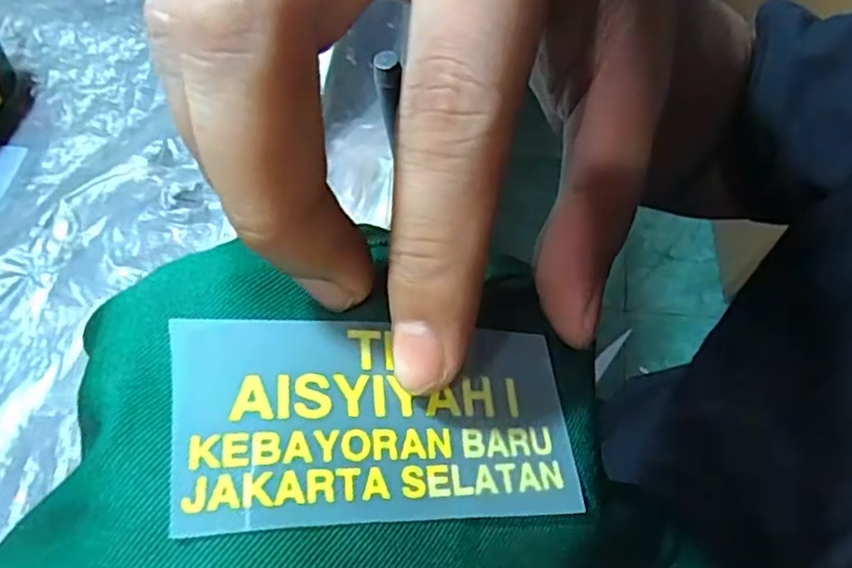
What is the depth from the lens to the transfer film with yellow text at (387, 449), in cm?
11.7
